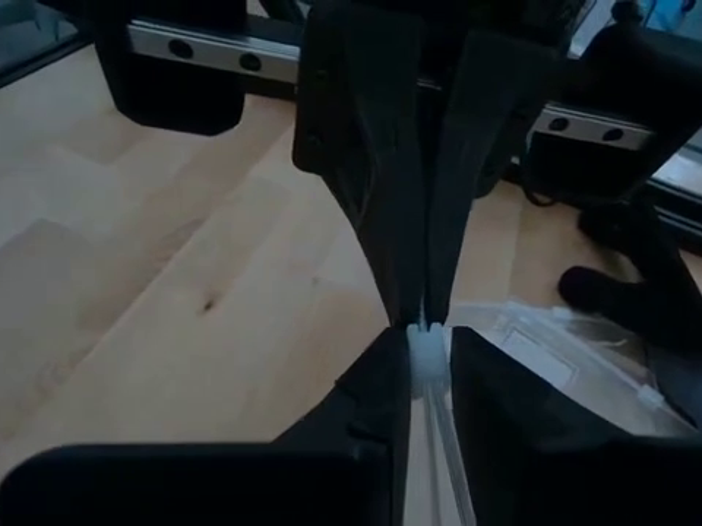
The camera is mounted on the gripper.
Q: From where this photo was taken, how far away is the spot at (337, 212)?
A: 36.1 cm.
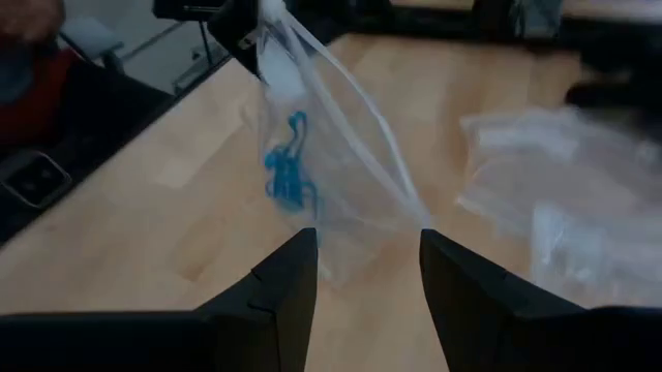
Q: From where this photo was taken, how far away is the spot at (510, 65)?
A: 42.4 cm.
